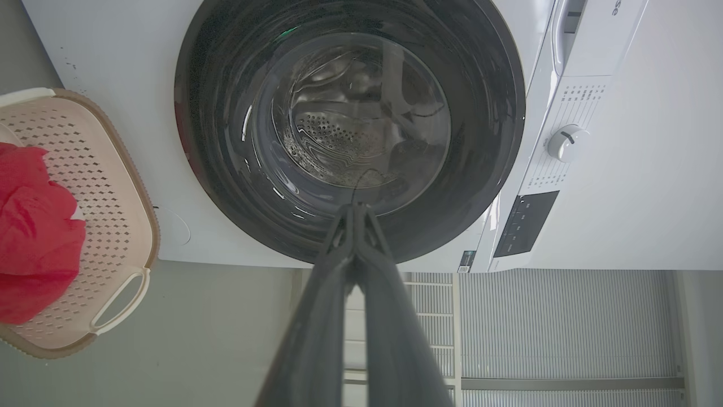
Input: The knob seen at [566, 143]: less than 30 inches from camera? Yes or no?
Output: Yes.
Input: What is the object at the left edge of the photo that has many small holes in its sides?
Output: A laundry basket.
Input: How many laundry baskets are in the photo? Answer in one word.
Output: One
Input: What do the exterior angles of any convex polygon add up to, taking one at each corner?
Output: They always add up to 360 degrees.
Input: dist the knob seen at [566, 143] to the door seen at [226, 142]? Reply in plain English.
Output: Around 21 inches.
Input: Find the distance between the door seen at [226, 142] and the camera. Reply in plain English.
Output: The door seen at [226, 142] sits about 17 inches away.
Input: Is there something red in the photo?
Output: Yes, some red fabric.
